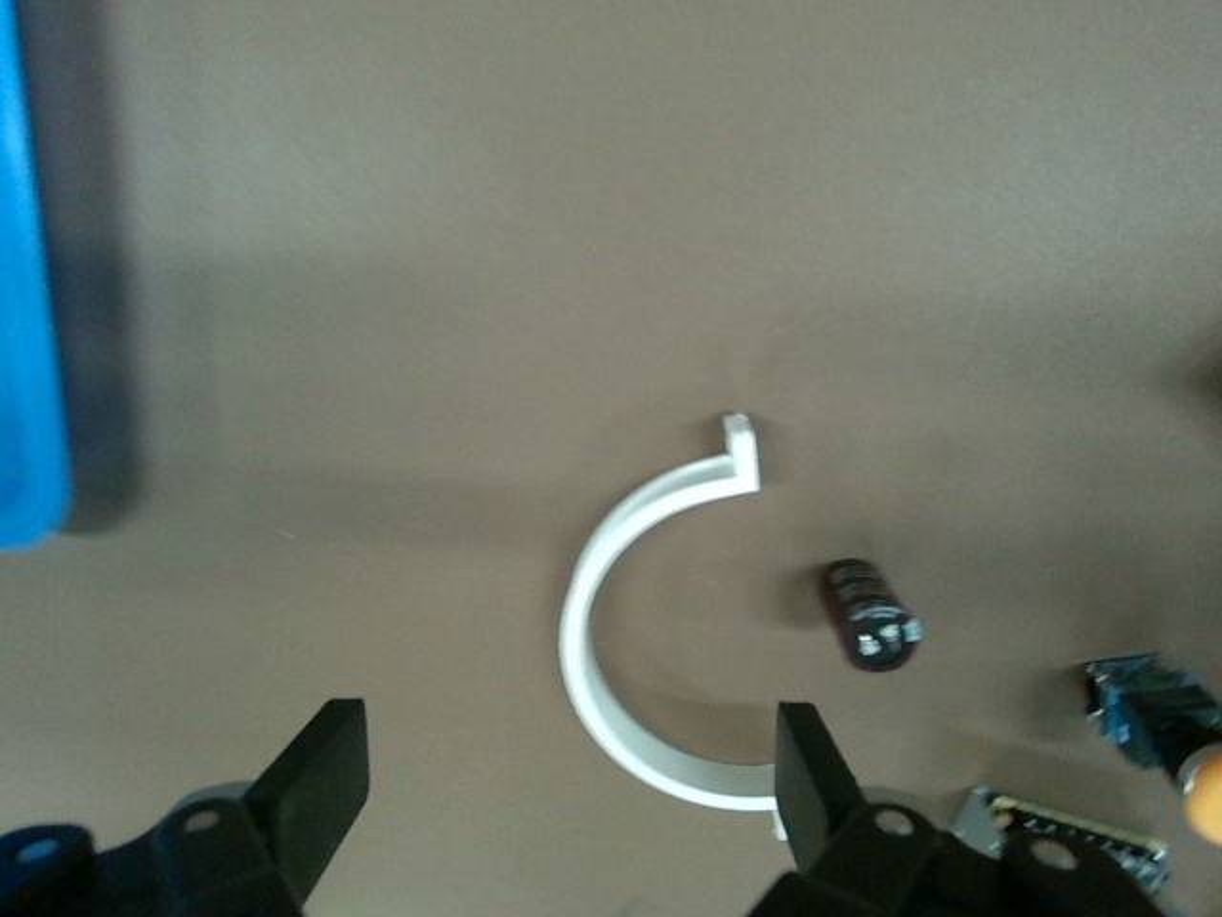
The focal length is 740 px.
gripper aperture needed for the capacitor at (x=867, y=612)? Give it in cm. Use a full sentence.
A gripper closing on the capacitor at (x=867, y=612) needs an opening of about 2.7 centimeters.
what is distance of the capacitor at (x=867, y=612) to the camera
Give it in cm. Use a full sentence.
Along the camera's viewing axis, the capacitor at (x=867, y=612) is 27.5 centimeters out.
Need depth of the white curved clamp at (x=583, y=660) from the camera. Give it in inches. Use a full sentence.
The white curved clamp at (x=583, y=660) is at a depth of 12.5 inches.
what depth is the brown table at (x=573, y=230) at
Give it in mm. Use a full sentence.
Seen from the camera, the brown table at (x=573, y=230) lies at a depth of 289 millimeters.
